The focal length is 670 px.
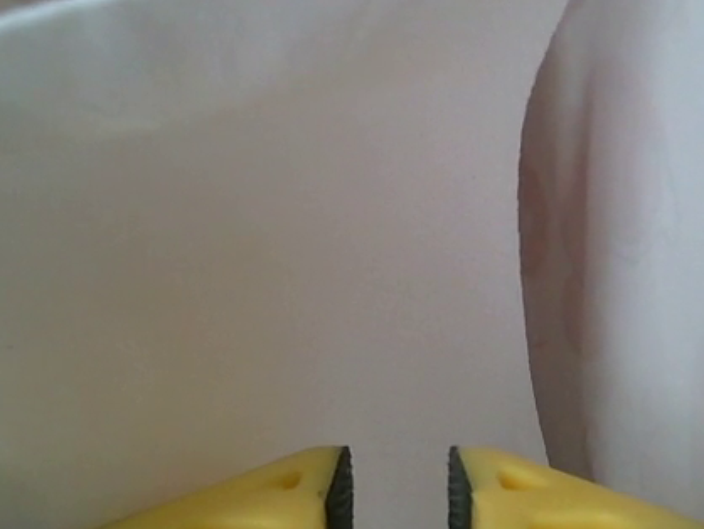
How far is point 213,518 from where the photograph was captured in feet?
0.24

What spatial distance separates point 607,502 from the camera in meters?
0.07

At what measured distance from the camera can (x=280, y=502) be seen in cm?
7.5

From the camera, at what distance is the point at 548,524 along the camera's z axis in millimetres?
70

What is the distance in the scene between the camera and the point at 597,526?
7.0cm

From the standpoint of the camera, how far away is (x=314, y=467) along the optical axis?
0.08 meters

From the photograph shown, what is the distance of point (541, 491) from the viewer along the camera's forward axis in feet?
0.25
